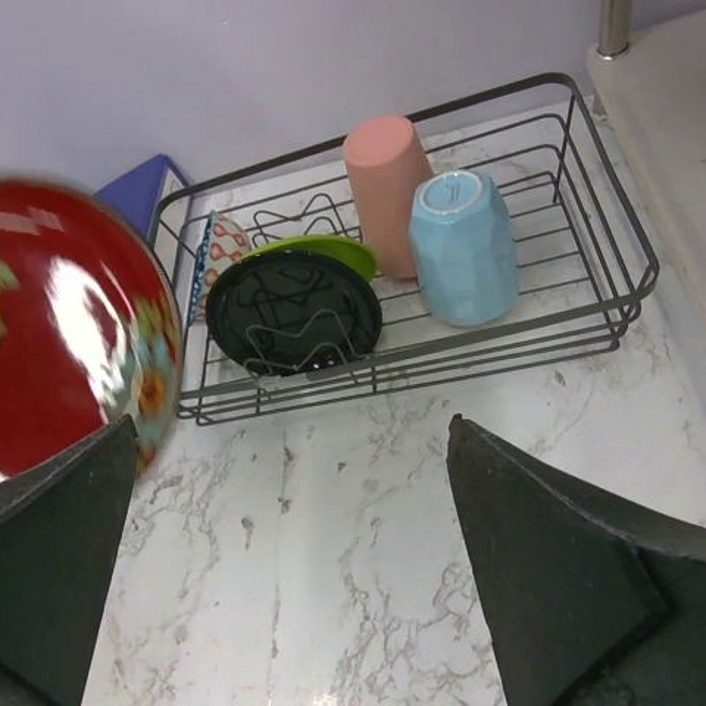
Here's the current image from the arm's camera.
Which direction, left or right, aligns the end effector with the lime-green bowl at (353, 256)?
Right.
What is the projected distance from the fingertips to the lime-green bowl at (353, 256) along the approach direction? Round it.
About 30 centimetres.
